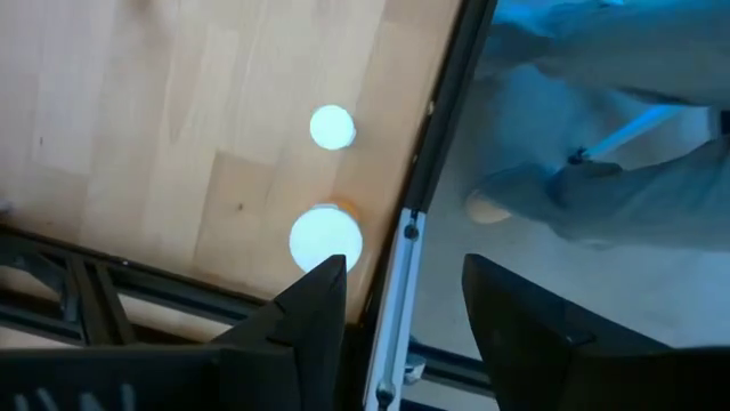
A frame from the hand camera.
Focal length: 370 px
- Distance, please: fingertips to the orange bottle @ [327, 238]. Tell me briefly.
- 123 millimeters in a straight line.
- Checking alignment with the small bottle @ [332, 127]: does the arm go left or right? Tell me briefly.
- Easy: left.
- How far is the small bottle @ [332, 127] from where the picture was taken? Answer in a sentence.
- The camera is 221 millimeters from the small bottle @ [332, 127].
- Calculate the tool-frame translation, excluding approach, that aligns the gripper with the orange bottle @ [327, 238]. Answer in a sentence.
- To center the orange bottle @ [327, 238] on the tool axis, the gripper moves 35 millimeters left and 39 millimeters down.
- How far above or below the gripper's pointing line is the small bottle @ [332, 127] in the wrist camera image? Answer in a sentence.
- Shift 26 millimeters up to line up.
